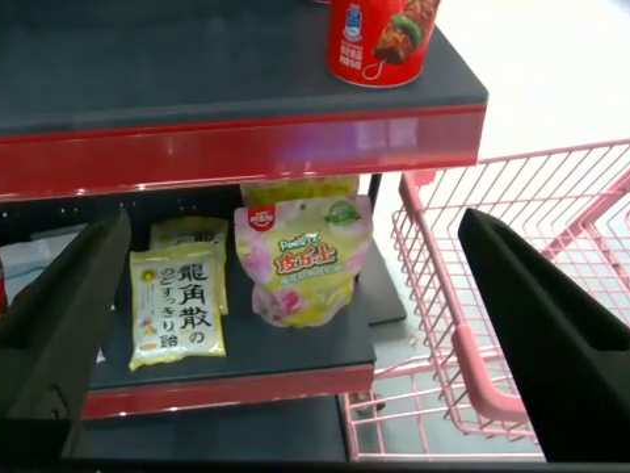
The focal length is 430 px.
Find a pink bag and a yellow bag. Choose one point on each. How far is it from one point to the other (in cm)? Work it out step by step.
Pink bag: pixel (303, 263), depth ≈ 55.9 cm
Yellow bag: pixel (180, 309), depth ≈ 65.0 cm
Difference in the image plane ≈ 19.4 cm
Depth difference = 65.0 - 55.9 = 9.1 cm
Total distance = sqrt(difference in the image plane^2 + depth difference^2) = sqrt(19.4^2 + 9.1^2) = 21.4 cm
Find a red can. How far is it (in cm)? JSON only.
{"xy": [379, 38], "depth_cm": 26.7}
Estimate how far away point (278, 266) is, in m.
0.557
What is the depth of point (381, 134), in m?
0.287
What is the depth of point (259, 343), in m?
0.664
